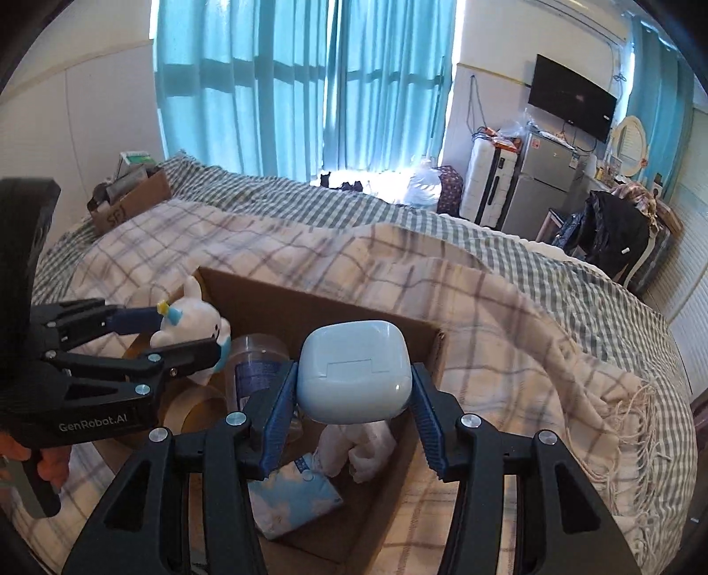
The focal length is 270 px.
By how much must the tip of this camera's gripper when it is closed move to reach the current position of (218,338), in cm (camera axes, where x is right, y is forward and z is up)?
(-8.8, 2.9, 1.0)

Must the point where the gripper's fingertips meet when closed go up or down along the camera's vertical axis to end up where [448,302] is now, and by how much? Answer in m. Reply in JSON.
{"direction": "up", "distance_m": 0.030}

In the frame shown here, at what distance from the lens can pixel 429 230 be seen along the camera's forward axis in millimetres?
428

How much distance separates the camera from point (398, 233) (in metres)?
0.383

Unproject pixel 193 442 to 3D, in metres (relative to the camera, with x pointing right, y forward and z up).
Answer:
(-0.048, 0.063, -0.044)

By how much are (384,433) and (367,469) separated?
30 millimetres

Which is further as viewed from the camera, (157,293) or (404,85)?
(404,85)

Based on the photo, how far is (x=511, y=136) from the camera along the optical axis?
1378mm

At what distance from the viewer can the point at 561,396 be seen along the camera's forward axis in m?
0.209

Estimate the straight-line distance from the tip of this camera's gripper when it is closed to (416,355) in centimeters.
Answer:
7.8

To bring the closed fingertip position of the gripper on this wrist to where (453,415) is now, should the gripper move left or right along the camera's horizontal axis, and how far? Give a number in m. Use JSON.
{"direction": "right", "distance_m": 0.031}

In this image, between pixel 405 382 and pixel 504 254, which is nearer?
pixel 405 382

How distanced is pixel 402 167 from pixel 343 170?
0.524 metres

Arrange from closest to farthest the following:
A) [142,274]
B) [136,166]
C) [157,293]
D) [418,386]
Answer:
[418,386]
[157,293]
[142,274]
[136,166]

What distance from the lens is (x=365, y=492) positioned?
18.2 centimetres

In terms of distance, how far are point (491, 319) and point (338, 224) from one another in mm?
277

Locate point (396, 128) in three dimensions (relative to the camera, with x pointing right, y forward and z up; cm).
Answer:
(34.7, 189.6, 136.2)

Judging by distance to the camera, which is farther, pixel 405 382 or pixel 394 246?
pixel 394 246

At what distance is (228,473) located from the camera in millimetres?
51

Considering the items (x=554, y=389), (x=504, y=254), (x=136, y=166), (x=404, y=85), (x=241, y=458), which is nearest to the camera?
(x=241, y=458)

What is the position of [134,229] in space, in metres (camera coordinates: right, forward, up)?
(-0.402, 0.368, 0.123)

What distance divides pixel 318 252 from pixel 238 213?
0.214 m

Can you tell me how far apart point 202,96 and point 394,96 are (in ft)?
5.033

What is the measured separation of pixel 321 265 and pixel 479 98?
2.013m

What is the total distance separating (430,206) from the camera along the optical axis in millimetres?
1570

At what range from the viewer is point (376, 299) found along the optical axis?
31.9cm

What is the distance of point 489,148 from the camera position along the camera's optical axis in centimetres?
136.0
